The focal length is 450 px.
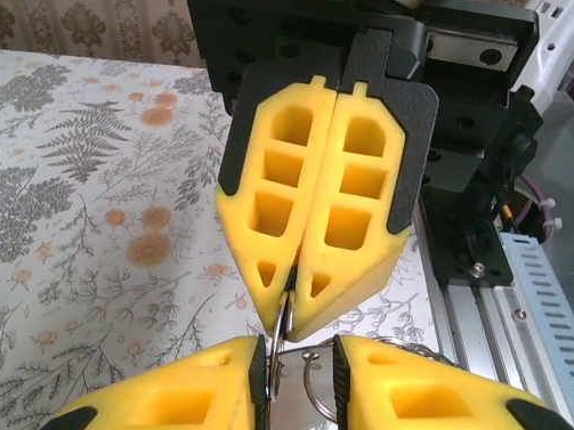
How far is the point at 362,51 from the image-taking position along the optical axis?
0.118 meters

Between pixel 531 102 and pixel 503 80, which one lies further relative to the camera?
pixel 531 102

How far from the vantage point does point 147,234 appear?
42.4cm

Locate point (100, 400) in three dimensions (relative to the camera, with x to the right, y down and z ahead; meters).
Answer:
(-0.028, 0.028, 0.068)

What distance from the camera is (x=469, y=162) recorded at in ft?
0.513

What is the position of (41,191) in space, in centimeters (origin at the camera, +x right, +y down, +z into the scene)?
(-25.0, -2.5, 45.2)

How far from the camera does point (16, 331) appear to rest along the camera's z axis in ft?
1.138

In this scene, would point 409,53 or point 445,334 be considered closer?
point 409,53

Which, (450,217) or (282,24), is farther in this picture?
(450,217)

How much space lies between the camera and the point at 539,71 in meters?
0.339

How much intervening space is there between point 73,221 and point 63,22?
41.7 cm

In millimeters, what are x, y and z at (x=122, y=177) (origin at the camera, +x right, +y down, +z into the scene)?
(-176, -41, 476)

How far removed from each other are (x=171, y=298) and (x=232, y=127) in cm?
28.7

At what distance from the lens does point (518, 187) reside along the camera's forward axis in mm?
507

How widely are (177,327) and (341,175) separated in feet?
0.933

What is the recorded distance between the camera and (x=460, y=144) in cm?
15.5

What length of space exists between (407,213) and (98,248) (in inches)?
14.22

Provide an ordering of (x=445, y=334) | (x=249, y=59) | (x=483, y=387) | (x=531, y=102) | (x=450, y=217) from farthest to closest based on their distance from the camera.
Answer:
(x=450, y=217)
(x=445, y=334)
(x=531, y=102)
(x=249, y=59)
(x=483, y=387)

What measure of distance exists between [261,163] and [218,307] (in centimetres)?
27.9

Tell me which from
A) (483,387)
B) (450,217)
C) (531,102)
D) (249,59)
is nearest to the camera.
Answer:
(483,387)

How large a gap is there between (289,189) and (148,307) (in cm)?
29.3

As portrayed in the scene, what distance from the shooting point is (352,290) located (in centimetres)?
11.0

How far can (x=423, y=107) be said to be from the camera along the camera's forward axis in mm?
114
